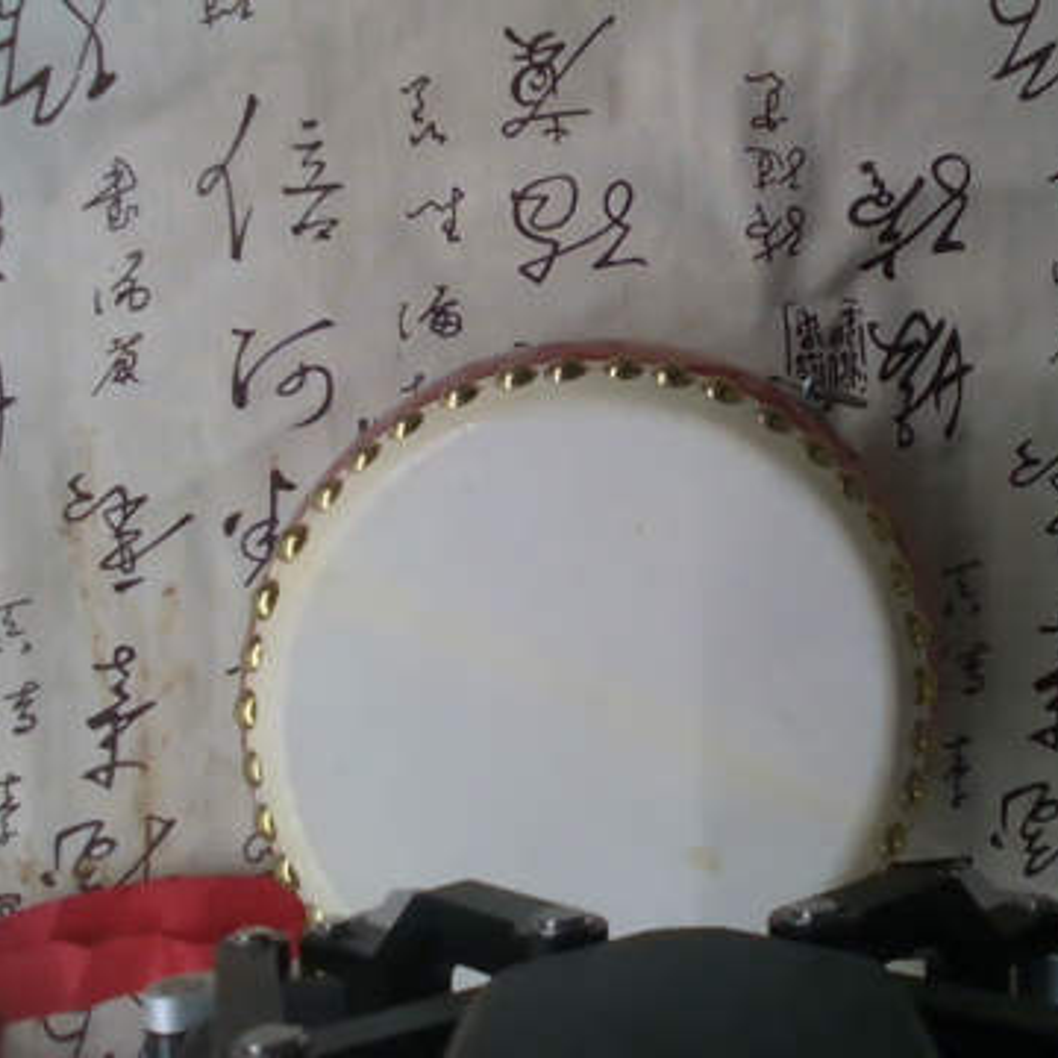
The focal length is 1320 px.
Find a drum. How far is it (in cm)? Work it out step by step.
Location: (589, 686)
Edge pixels: (252, 621), (930, 653)
Size in pixels = sqrt((930 - 252)^2 + (653 - 621)^2) = 679 px
Physical size ≈ 15.5 cm
Depth = focal length * physical size / size in pixels = 1320 * 15.5 / 679 = 30.1 cm
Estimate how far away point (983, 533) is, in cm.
41.0
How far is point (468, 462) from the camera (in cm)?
29.6
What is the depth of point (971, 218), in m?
0.40
